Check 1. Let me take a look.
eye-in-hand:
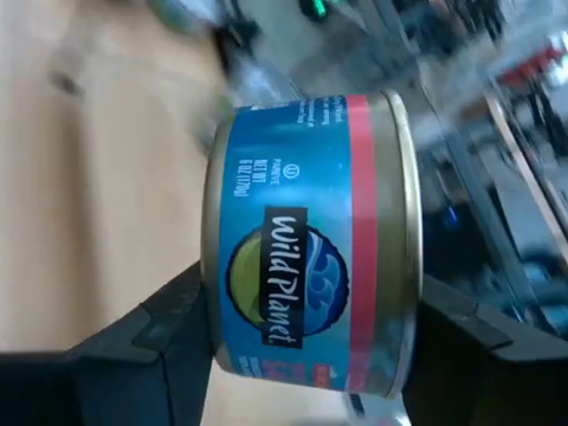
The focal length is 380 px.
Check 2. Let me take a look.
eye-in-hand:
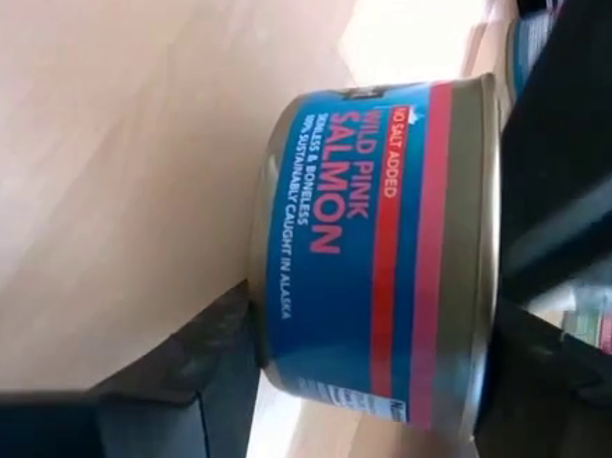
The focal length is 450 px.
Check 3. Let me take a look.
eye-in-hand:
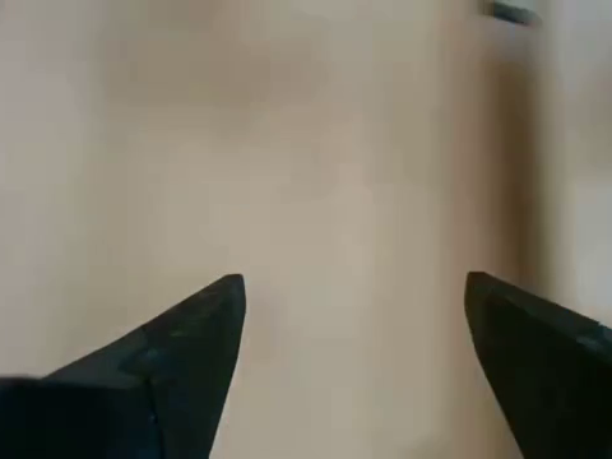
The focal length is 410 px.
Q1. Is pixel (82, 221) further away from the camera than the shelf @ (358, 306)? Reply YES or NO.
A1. NO

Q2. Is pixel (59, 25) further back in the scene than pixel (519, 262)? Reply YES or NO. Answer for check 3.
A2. NO

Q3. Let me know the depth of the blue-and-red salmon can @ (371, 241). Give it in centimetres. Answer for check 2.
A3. 7.7 cm

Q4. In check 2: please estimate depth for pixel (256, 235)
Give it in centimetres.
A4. 8.4 cm

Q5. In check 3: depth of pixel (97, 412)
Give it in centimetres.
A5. 4.9 cm

